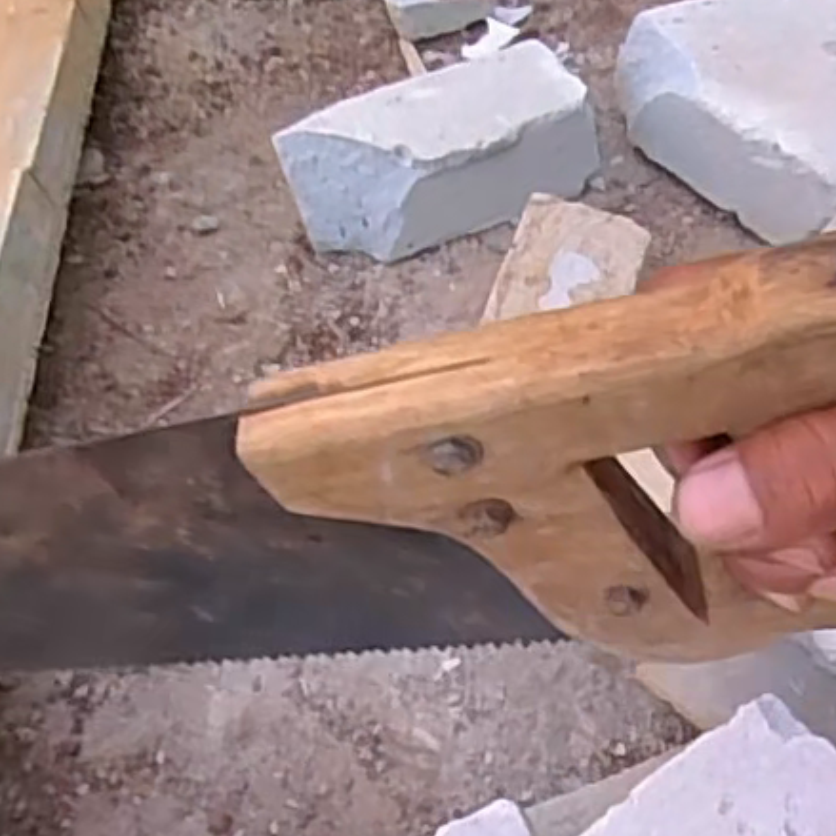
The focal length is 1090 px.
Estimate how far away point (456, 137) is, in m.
0.693
